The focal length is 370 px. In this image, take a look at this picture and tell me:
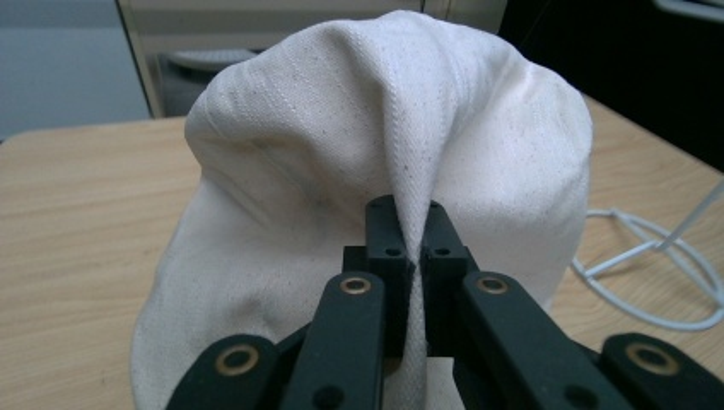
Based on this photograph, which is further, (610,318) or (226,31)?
(226,31)

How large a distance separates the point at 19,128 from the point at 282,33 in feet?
3.024

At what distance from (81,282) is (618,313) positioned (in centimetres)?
40.9

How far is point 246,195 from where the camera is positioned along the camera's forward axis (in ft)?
0.439

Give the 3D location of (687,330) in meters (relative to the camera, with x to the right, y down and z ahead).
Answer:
(0.255, 0.098, 0.289)

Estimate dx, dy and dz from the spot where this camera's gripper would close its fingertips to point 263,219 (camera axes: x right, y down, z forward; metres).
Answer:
(-0.046, -0.002, 0.024)

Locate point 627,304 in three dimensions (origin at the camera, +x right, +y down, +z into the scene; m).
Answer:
(0.215, 0.081, 0.299)

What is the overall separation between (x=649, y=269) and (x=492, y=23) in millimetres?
1637

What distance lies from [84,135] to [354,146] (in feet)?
1.357

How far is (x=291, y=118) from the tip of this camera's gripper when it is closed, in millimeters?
44

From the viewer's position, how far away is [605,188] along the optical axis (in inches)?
16.75

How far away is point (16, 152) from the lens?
1.177ft

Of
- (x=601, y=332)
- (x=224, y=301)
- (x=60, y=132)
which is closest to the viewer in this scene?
(x=224, y=301)

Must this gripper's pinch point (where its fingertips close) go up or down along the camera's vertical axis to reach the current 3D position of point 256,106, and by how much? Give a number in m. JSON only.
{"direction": "up", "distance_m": 0.035}

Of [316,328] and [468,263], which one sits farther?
[468,263]

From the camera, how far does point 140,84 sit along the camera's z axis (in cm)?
125.9

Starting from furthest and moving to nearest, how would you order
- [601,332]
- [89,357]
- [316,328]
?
[601,332] > [89,357] > [316,328]

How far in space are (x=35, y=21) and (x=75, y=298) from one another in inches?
48.55

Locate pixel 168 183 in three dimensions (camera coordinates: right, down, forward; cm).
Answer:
(-18.4, -2.0, 34.9)

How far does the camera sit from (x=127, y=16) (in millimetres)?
1144

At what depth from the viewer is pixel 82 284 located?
261mm

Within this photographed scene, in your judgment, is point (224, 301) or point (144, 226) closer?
point (224, 301)

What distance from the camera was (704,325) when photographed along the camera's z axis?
29.2 centimetres

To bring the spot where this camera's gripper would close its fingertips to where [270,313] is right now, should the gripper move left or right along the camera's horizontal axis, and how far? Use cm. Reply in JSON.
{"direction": "left", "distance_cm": 4.0}

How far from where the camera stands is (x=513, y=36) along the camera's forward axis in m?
1.436

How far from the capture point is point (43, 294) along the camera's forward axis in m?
0.252

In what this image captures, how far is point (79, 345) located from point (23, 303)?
0.058m
